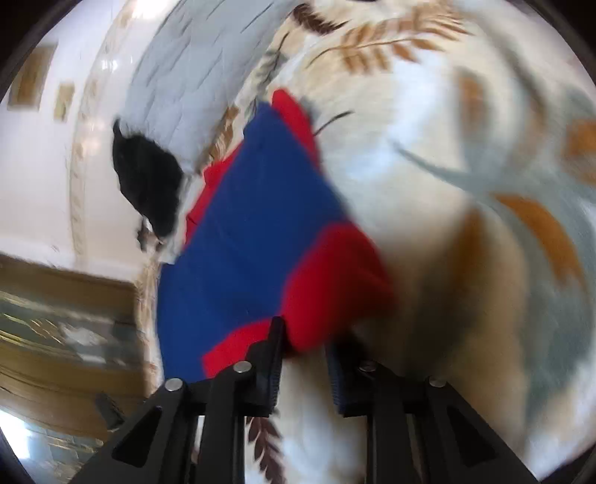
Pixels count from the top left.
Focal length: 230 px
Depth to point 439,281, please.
Somewhere near 7.8 cm.

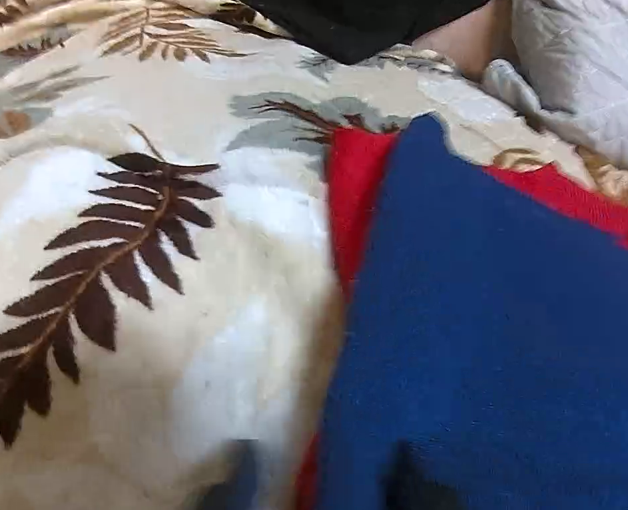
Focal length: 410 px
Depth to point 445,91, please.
Somewhere near 37.0 cm.

